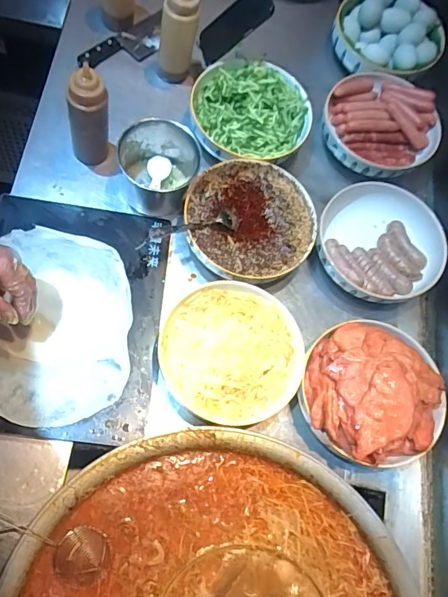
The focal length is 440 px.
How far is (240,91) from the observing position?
35.38 inches

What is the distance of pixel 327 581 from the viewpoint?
2.042 ft

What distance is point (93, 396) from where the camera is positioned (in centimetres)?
65.0

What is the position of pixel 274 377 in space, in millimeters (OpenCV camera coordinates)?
(73, 127, 704)

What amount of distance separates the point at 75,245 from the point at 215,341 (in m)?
0.289

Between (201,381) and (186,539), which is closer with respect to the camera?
(186,539)

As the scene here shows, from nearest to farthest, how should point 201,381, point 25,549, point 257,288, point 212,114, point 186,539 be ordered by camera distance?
point 25,549 → point 186,539 → point 201,381 → point 257,288 → point 212,114

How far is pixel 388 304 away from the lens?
2.793 feet

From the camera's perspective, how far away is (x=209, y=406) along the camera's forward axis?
0.683 meters

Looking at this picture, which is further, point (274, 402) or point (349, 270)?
point (349, 270)

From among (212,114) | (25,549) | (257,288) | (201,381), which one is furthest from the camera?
(212,114)

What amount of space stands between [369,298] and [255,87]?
451 millimetres

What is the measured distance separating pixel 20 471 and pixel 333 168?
78.4 centimetres

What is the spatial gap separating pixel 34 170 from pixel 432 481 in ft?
2.852

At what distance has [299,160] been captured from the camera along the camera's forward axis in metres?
0.937

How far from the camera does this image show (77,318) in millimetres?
703

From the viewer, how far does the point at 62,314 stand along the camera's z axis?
2.275 ft

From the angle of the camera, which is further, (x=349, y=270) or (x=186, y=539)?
(x=349, y=270)

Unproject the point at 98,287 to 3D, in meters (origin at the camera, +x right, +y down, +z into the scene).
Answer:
(-0.216, -0.016, 0.729)

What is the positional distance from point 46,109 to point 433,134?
0.754m

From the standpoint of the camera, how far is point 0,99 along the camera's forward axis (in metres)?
1.098

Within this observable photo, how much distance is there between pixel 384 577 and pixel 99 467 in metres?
0.436

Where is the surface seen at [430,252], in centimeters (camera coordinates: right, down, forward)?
(35.6, -7.6, 86.5)
